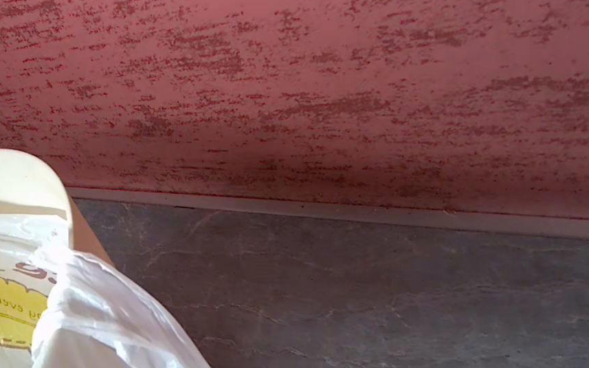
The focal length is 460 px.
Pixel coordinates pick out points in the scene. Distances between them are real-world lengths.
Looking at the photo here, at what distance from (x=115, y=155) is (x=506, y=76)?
46.4 cm

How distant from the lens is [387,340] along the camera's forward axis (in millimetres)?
448

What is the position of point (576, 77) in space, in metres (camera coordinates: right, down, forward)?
(0.191, -0.069, 0.420)

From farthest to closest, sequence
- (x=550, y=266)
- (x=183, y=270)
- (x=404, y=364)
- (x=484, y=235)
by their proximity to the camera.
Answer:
(x=183, y=270) > (x=484, y=235) > (x=550, y=266) > (x=404, y=364)

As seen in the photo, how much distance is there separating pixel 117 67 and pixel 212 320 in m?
0.290

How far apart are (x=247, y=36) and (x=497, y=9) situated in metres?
0.188

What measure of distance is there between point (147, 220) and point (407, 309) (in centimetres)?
34.2

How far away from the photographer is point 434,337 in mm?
446

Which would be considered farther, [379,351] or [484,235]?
[484,235]

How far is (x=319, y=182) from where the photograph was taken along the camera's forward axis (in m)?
0.568

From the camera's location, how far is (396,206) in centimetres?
56.2

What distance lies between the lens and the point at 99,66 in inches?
20.44

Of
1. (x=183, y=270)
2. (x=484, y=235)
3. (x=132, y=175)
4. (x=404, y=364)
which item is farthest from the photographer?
(x=132, y=175)

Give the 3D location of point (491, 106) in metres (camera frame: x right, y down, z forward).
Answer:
(0.149, -0.056, 0.450)

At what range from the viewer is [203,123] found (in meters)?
0.545

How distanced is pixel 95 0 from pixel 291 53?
0.675 ft

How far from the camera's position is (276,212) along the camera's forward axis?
57.8cm

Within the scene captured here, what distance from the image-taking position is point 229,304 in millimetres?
503

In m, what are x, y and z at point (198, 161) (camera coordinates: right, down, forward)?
(-0.125, -0.028, 0.597)

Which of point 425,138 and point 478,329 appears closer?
point 478,329

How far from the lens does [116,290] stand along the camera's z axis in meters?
0.164

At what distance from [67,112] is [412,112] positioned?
1.424 ft
